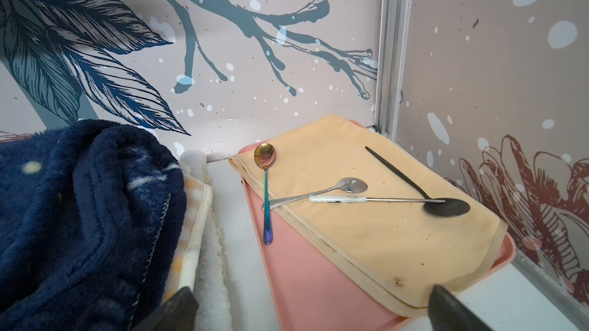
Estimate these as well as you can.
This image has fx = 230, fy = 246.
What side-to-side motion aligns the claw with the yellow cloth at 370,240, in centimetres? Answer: right 7.4 centimetres
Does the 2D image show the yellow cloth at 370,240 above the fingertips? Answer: yes
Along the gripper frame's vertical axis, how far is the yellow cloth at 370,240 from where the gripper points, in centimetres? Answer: down 11.6 centimetres
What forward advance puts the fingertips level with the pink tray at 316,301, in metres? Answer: 0.091 metres
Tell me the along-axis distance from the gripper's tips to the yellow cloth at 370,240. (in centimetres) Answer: 15.4 centimetres
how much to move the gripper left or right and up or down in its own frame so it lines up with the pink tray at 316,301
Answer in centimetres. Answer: right 0.7 centimetres, then down 13.3 centimetres
